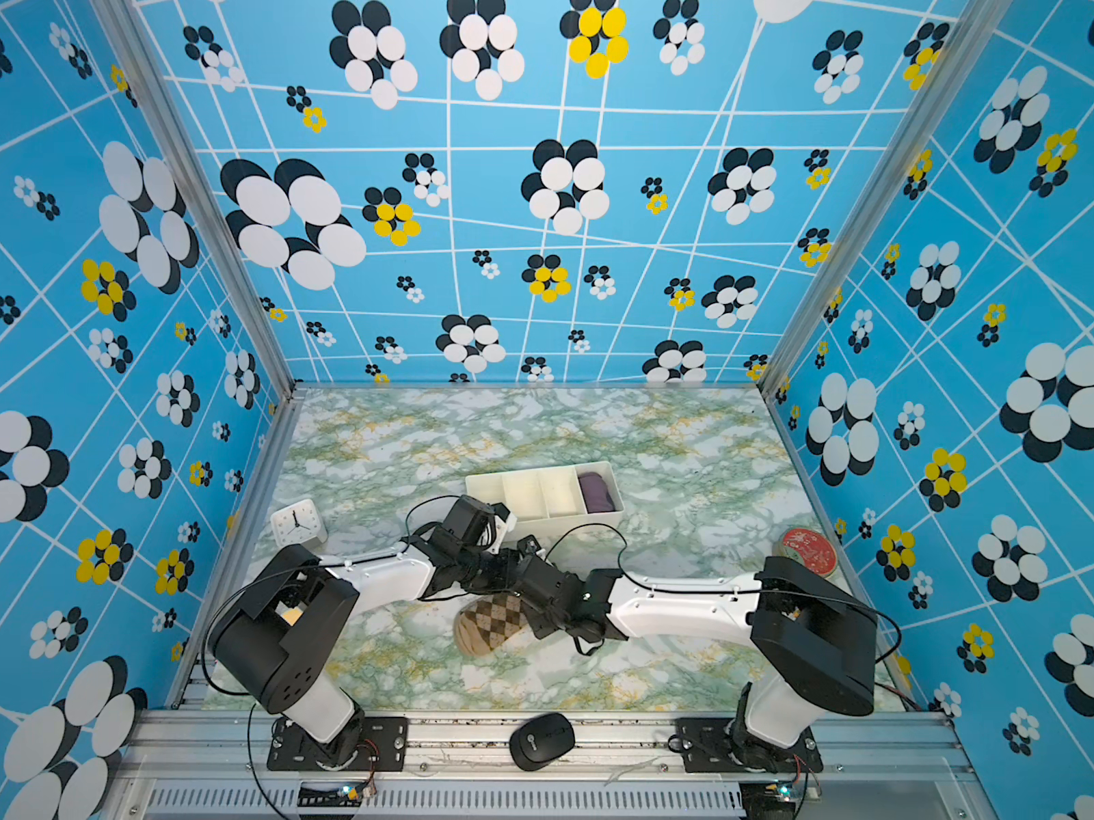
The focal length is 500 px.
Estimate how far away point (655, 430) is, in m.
1.14
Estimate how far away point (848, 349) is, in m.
0.98
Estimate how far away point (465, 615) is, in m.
0.86
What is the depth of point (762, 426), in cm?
114.5
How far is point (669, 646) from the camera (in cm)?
84.3
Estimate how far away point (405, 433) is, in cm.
113.9
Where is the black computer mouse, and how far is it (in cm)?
(535, 743), 72.7 cm
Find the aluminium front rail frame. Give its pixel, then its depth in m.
(213, 764), 0.742 m
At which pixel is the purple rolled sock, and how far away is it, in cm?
(595, 493), 97.0 cm
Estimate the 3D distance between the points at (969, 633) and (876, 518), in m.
0.23
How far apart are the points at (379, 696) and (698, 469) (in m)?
0.75
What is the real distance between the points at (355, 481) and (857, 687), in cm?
87.4
